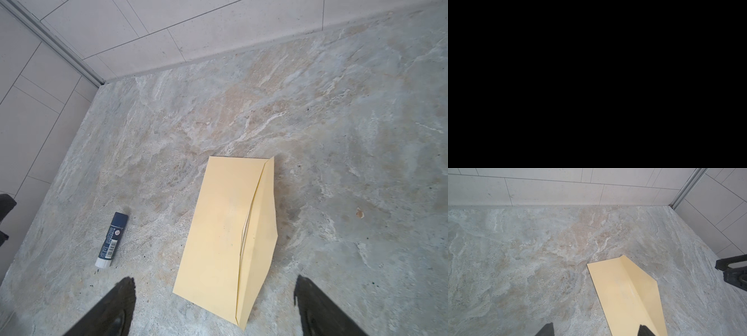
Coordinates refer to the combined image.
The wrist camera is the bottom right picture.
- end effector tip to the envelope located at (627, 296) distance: 259 mm
